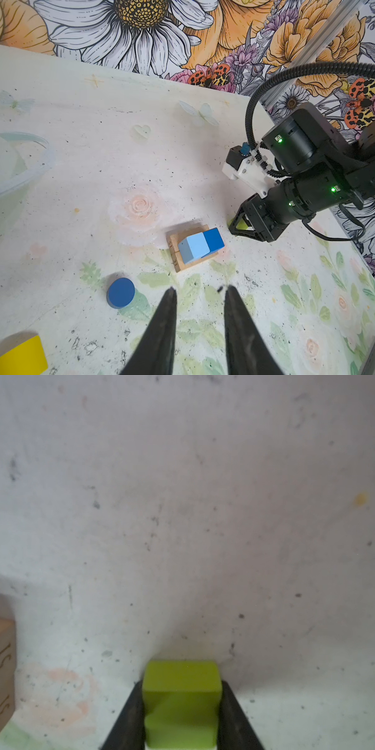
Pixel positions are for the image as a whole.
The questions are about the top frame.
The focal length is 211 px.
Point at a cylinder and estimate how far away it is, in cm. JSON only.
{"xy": [120, 292], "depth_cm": 24.9}
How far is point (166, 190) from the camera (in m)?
0.375
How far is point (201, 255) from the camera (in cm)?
29.4
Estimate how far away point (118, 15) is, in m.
0.408
